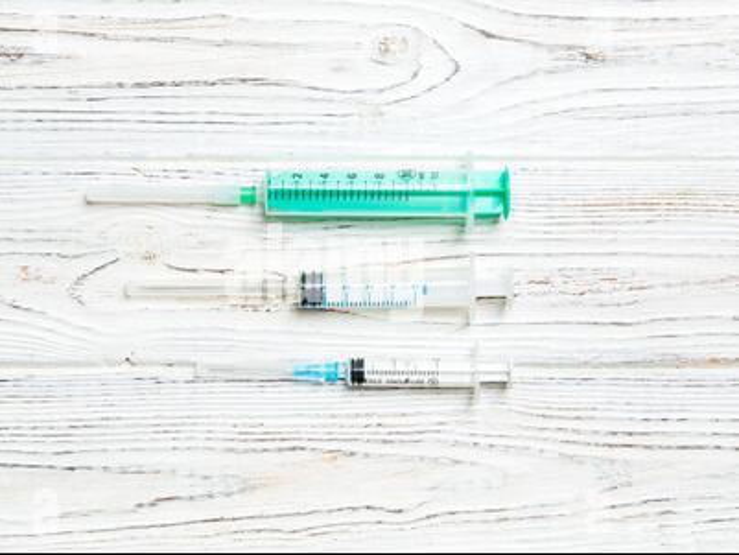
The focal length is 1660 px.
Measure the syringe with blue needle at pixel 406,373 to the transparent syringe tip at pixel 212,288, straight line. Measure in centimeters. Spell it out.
eight centimetres

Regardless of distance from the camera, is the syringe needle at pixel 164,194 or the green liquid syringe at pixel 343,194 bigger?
the green liquid syringe

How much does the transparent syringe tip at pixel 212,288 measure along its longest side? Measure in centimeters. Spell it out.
six centimetres

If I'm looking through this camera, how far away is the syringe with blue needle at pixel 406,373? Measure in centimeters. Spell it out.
sixty-four centimetres

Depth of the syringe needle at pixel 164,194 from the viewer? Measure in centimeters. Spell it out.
sixty-five centimetres

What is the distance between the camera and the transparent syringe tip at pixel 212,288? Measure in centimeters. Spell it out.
sixty-five centimetres

